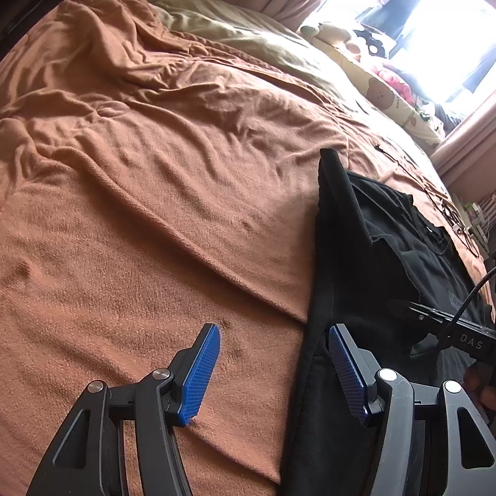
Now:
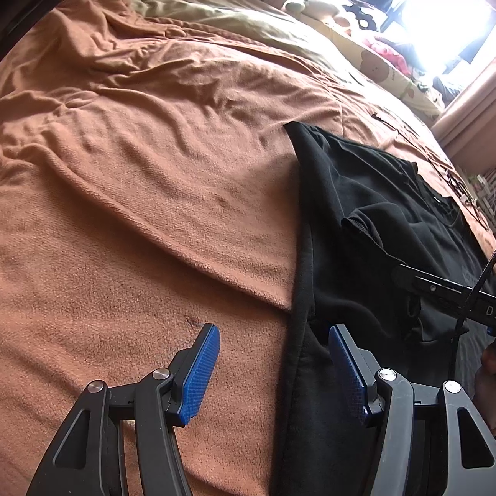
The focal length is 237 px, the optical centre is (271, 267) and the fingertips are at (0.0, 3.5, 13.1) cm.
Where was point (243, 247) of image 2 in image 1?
[264, 266]
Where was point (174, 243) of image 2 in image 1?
[212, 259]
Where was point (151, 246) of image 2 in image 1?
[191, 259]
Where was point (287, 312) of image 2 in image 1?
[300, 321]
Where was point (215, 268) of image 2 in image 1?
[245, 282]
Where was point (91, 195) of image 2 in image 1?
[137, 208]
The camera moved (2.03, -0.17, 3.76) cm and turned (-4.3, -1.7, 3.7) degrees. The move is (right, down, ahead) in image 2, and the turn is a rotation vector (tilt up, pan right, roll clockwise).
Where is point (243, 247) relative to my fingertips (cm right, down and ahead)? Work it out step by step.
In image 1: (264, 266)
Lens distortion: small
With the camera's turn undone = (264, 266) rotated by (4.3, 1.7, -3.7) degrees = (270, 248)
Parallax in x = 270 − 243 = 27 px
Pixels from centre = 270 − 271 = -1 px
Depth = (focal length × move right − pixels from centre × move ahead) / parallax = (237 × 2.03 − (-1) × 3.76) / 27 = (481.11 − (-3.76)) / 27 = 484.87 / 27 = 18.0 cm
Right of the camera = (x − centre x) × depth / focal length = (243 − 271) × 18.0 / 237 = -2.1 cm
Down from the camera = (y − centre y) × depth / focal length = (247 − 267) × 18.0 / 237 = -1.5 cm
From the fingertips = (right, down, depth) − fingertips = (-2.1, -1.5, 18.0) − (0.0, 3.5, 13.1) = (-2.1, -5.0, 4.9) cm
Between the fingers? no
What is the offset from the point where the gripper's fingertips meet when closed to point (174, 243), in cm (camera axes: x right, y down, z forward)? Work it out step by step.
In image 1: (212, 259)
Lens distortion: too large to triangulate
Depth ≈ 14.1 cm
Right of the camera ≈ -6.2 cm
Down from the camera ≈ -1.5 cm
From the fingertips = (right, down, depth) − fingertips = (-6.2, -1.5, 14.1) − (0.0, 3.5, 13.1) = (-6.2, -5.0, 1.0) cm
Between the fingers? no
